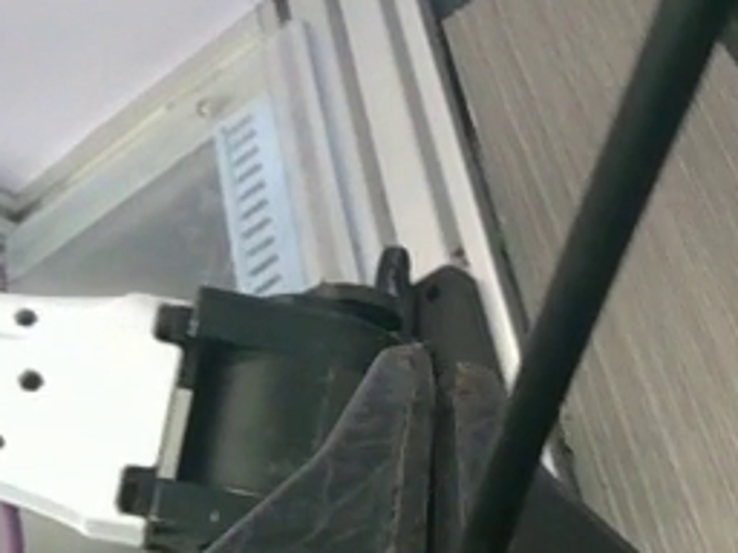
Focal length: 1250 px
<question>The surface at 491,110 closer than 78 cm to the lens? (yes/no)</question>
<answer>yes</answer>
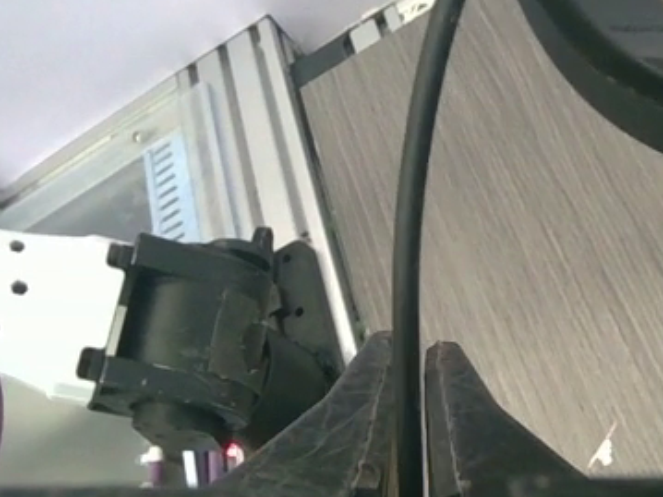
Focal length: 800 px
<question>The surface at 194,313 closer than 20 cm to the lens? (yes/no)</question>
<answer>no</answer>
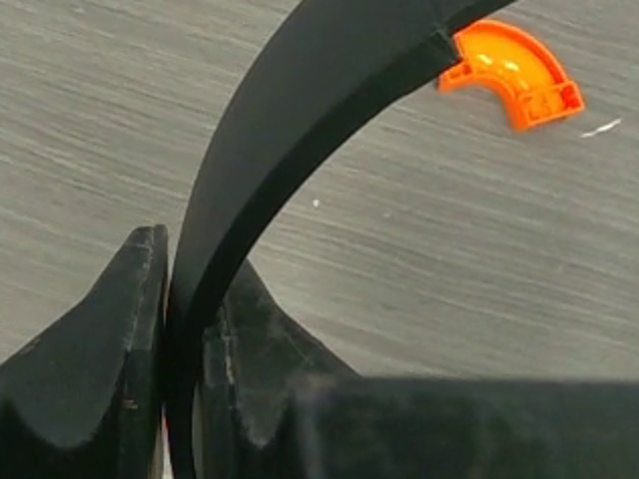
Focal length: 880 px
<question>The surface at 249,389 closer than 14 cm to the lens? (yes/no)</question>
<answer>yes</answer>
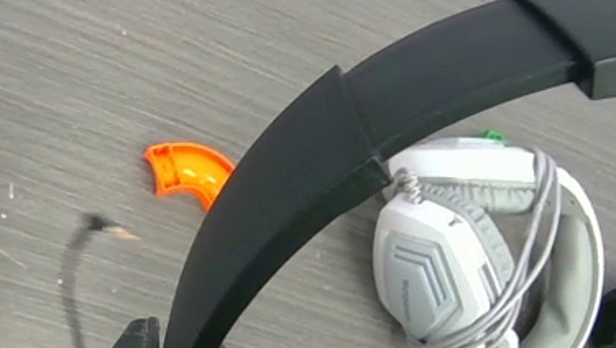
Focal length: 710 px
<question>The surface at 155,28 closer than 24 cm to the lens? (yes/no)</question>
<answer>no</answer>
